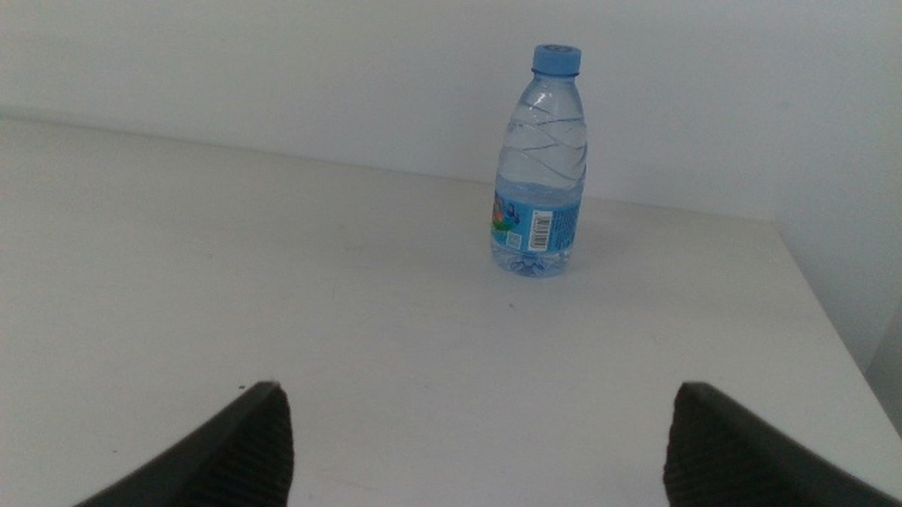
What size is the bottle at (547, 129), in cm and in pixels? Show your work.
Physical span ≈ 16.9 cm
Opposite edges: (525, 275), (560, 46)
Apparent span = √((560 - 525)² + (275 - 46)²) = 232 px
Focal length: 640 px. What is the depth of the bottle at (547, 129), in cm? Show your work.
Depth = focal length × physical span / apparent span = 640 × 16.9 / 232 = 46.6 cm
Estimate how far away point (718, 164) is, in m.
0.606
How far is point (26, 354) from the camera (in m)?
0.373
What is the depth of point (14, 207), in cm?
52.6
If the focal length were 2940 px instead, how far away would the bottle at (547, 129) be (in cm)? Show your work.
Depth = focal length × physical span / apparent span = 2940 × 16.9 / 232 = 214.2 cm
